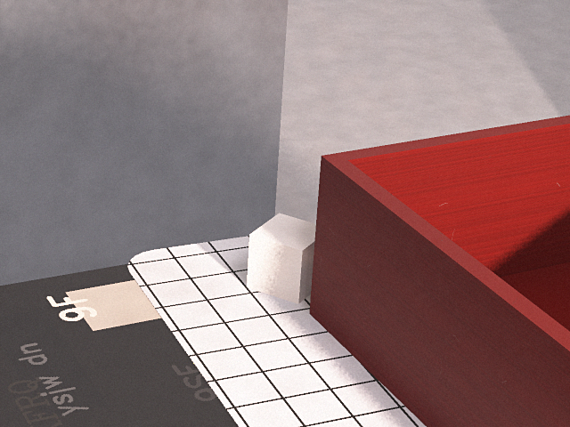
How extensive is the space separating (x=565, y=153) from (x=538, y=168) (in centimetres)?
1.5

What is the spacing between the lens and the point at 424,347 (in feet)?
1.908

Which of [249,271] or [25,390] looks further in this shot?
[249,271]

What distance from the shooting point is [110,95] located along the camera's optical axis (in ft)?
7.629

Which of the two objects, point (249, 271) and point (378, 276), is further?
point (249, 271)

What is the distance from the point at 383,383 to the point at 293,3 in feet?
10.981

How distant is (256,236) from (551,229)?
0.138 m

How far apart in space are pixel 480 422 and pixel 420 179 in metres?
0.132

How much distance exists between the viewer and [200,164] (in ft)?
8.037

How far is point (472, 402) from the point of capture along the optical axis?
55.8cm

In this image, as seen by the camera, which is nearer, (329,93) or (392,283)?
(392,283)

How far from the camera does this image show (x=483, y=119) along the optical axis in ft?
10.728

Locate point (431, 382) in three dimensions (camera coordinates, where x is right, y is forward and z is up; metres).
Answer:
(0.056, 0.581, -0.064)

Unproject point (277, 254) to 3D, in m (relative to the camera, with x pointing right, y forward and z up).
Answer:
(-0.003, 0.666, -0.018)

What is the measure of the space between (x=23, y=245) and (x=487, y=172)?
177.1 cm

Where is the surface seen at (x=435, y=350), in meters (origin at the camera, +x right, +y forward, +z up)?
(0.056, 0.575, -0.052)

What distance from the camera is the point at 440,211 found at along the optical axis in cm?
66.4

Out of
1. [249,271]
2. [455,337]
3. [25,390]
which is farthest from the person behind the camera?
[249,271]

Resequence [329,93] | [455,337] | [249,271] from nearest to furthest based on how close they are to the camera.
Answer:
[455,337], [249,271], [329,93]

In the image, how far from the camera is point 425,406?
1.929ft

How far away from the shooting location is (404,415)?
59.6cm

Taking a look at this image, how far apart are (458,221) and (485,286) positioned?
0.444 ft

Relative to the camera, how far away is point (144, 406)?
1.940 ft
